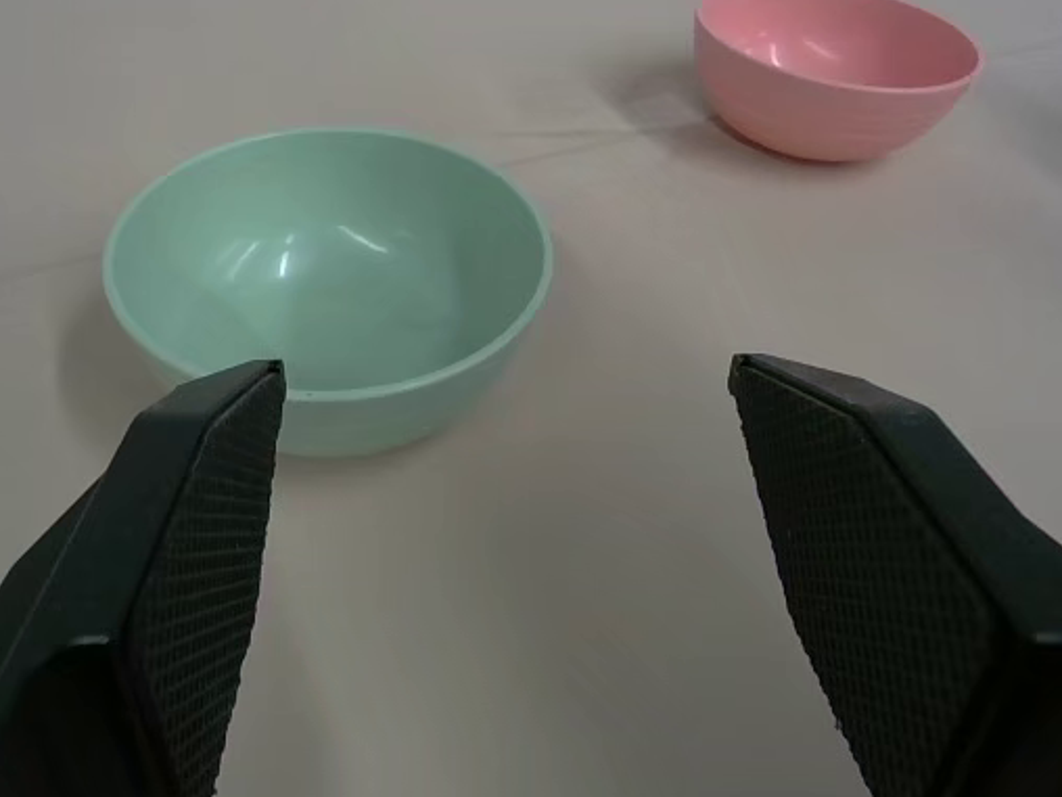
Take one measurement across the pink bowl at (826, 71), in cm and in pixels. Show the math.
Actual span ≈ 11.1 cm
Edge pixels: (698, 56), (967, 89)
Span in the image = √((967 − 698)² + (89 − 56)²) = 271 px
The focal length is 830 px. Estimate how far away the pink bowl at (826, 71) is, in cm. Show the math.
Depth = focal length × actual span ÷ span in the image = 830 × 11.1 ÷ 271 = 34.0 cm
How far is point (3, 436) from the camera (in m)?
0.26
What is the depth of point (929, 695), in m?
0.06
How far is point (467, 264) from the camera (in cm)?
29.0
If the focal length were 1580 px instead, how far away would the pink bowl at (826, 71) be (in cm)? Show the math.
Depth = focal length × actual span ÷ span in the image = 1580 × 11.1 ÷ 271 = 64.7 cm
